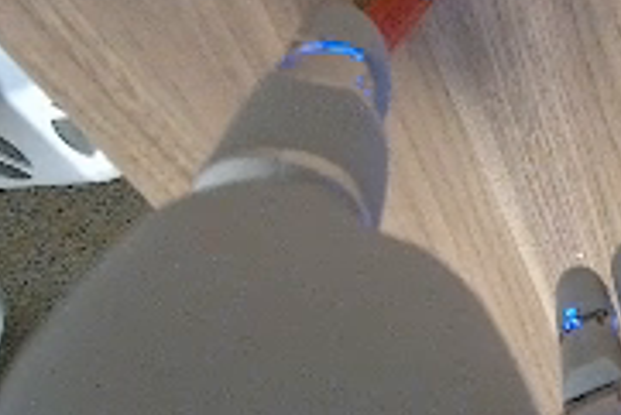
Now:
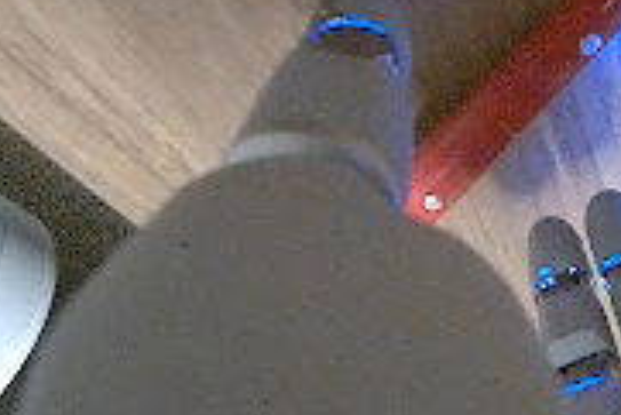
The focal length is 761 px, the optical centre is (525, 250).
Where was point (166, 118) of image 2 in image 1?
[115, 45]
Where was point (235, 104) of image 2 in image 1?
[170, 42]
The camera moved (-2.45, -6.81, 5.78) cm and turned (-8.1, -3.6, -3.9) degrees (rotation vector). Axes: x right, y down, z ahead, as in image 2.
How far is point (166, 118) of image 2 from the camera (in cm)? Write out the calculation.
Same point in image 1: (115, 45)
Lens distortion: small, but non-square pixels can throw off triangulation
Estimated depth ≈ 16.2 cm
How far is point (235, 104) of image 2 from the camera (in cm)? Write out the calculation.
Same point in image 1: (170, 42)
Lens distortion: small, but non-square pixels can throw off triangulation
Estimated depth ≈ 16.5 cm
